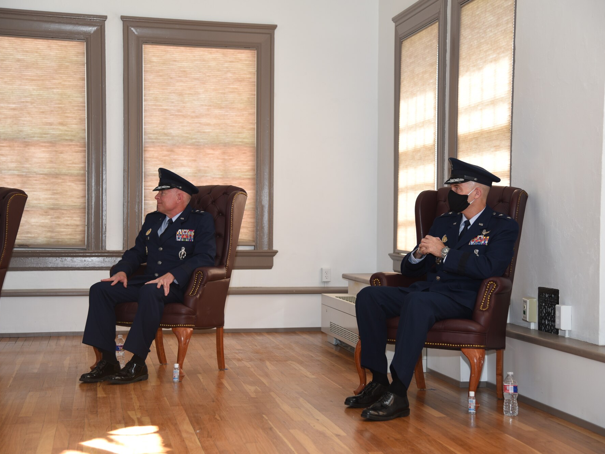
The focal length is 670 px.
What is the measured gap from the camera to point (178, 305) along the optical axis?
153 inches

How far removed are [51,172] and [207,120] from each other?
1375 mm

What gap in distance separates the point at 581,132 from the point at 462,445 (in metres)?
1.59

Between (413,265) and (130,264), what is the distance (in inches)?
70.7

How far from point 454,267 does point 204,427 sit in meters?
1.38

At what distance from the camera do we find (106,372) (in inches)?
151

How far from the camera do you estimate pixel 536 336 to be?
331cm

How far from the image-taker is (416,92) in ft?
17.0

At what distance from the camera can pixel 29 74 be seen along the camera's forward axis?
5.53 m

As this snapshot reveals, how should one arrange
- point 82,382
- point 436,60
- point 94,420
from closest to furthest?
point 94,420 < point 82,382 < point 436,60

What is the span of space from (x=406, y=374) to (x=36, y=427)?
1652 millimetres

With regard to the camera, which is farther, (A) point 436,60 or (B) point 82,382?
(A) point 436,60

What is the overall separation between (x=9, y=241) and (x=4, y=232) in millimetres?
86

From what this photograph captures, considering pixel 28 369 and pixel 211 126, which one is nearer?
pixel 28 369

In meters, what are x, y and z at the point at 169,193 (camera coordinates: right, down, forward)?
(-0.83, -0.21, 4.17)

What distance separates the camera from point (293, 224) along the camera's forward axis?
598 cm

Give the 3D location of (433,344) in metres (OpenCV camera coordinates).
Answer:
(0.63, 0.57, 3.19)

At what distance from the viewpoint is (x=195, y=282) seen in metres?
3.92

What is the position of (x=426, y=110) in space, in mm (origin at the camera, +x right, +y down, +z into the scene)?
(936, -878, 5004)

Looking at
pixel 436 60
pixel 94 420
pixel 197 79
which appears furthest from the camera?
pixel 197 79

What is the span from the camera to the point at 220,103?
5.84m

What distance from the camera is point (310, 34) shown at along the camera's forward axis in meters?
6.00

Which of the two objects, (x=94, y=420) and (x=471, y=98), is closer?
(x=94, y=420)
